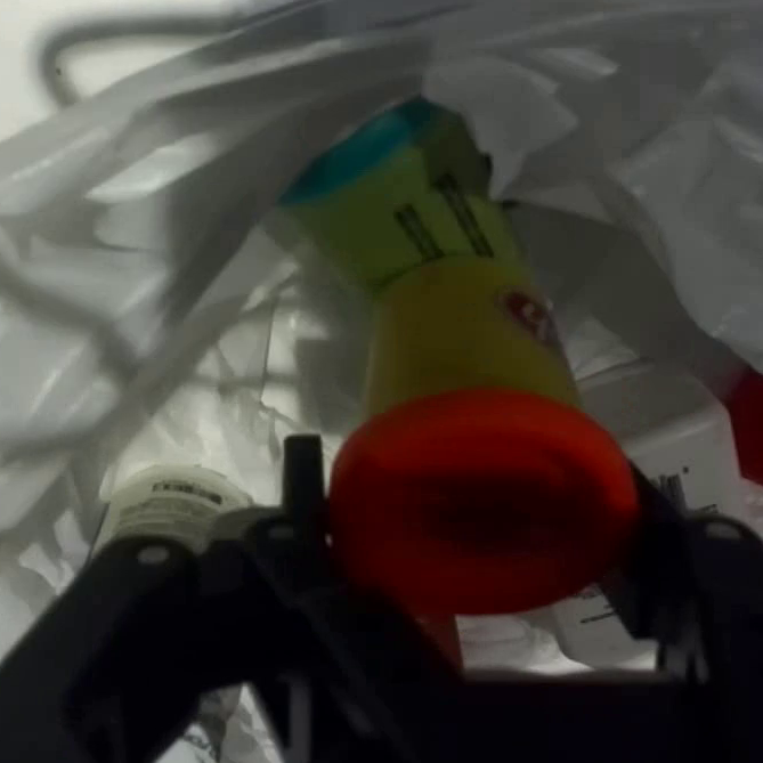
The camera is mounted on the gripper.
- What's the actual width across the red lid seen at (483, 494)?
- 0.049m.
- Depth estimate for the red lid seen at (483, 494), please.
- 0.135m.
